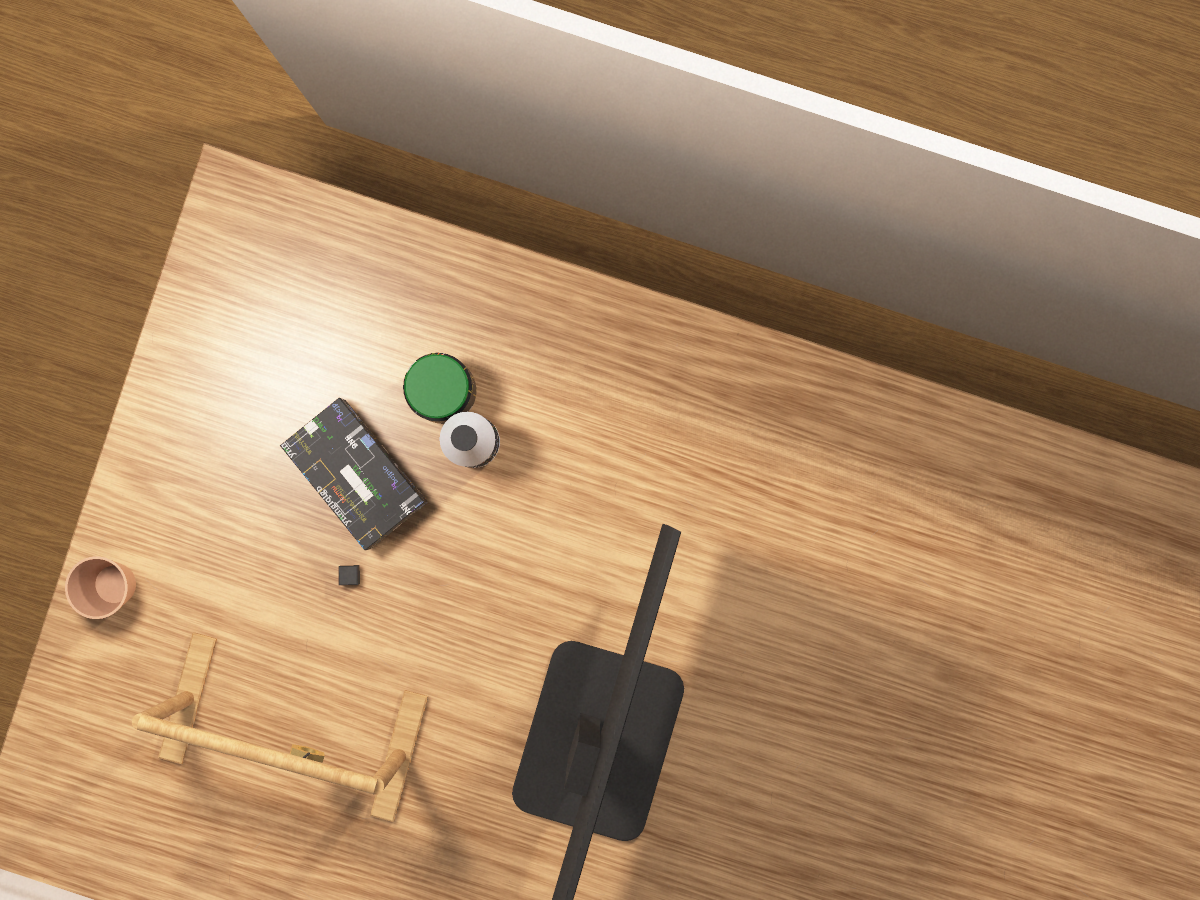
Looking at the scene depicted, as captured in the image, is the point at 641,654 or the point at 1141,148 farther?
the point at 1141,148

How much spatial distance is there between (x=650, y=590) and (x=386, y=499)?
0.435 metres

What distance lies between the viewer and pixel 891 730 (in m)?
2.345

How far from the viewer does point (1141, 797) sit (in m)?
2.343

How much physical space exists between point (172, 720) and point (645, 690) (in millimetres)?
585

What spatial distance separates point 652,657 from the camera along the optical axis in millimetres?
2347

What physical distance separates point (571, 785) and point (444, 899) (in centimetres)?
37.2

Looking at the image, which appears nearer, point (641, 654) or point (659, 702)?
point (641, 654)

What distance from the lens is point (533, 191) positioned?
3.089 m

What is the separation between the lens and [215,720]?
234.6 centimetres

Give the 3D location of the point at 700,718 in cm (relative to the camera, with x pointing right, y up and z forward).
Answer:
(12.5, -33.3, 234.6)

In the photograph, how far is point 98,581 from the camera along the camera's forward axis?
2346mm

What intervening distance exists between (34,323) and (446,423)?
1.165m

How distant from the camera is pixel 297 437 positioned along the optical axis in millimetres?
2294

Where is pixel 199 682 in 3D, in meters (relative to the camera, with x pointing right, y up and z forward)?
(-0.495, -0.287, 2.335)

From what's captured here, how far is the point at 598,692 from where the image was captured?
7.665ft

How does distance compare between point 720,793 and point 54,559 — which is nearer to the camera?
point 720,793
